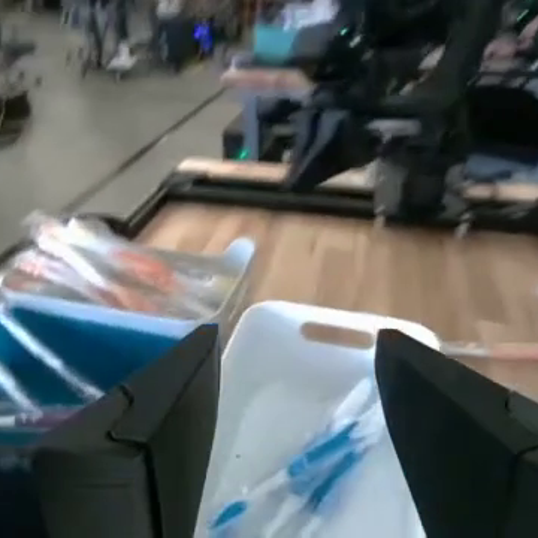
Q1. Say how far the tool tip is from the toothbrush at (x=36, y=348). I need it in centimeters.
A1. About 30.9 cm.

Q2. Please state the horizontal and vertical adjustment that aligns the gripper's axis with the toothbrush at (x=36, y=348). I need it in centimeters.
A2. 17.6 cm left, then 12.2 cm down.

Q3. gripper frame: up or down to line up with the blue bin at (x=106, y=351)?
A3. Down.

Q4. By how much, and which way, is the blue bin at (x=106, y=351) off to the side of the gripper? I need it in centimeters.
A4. 12.9 cm left.

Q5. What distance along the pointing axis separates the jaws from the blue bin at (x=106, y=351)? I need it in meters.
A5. About 0.240 m.

